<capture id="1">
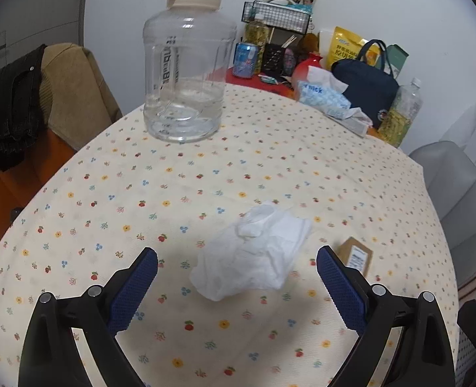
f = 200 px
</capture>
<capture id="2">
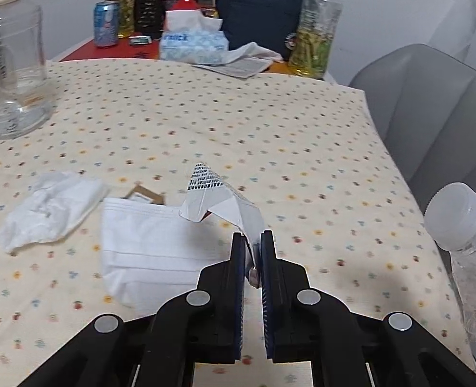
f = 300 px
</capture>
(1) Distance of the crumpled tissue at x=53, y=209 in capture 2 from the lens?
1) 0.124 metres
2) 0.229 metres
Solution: 2)
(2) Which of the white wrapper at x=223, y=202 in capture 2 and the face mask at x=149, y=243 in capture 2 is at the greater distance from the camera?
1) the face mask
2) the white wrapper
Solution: 1)
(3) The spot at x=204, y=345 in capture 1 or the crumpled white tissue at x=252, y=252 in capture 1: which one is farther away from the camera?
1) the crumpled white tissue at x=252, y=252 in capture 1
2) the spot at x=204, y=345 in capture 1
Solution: 1)
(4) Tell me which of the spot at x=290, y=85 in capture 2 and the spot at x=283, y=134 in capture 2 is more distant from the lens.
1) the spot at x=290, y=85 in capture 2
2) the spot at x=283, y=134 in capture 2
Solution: 1)
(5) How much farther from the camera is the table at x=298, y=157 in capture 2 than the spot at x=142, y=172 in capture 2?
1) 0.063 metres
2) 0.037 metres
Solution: 1)
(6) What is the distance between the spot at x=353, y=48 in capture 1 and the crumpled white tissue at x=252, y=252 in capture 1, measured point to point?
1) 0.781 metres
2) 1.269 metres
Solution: 1)
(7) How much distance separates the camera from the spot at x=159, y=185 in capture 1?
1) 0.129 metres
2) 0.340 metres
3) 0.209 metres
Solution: 3)
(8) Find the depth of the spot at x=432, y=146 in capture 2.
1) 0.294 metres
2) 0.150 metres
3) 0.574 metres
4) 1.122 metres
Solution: 3)
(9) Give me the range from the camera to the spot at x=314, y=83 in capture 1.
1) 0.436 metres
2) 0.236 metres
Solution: 1)
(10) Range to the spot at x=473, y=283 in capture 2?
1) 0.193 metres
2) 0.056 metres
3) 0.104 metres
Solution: 3)
